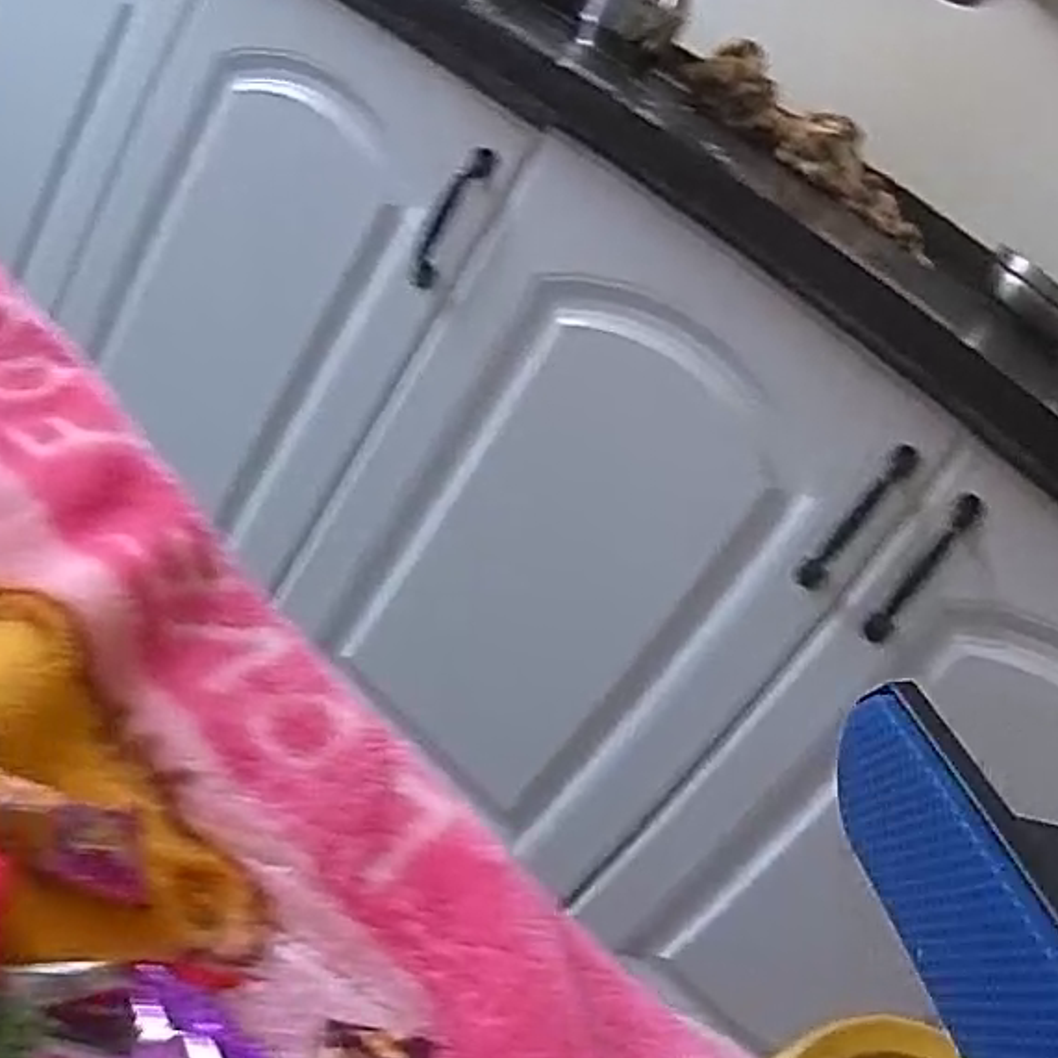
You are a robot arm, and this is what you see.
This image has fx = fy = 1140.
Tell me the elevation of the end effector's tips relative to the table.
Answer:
I'd estimate 17.3 centimeters.
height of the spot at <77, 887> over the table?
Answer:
Its height is 0.0 centimeters.
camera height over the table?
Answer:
The camera is at 25.6 centimeters.
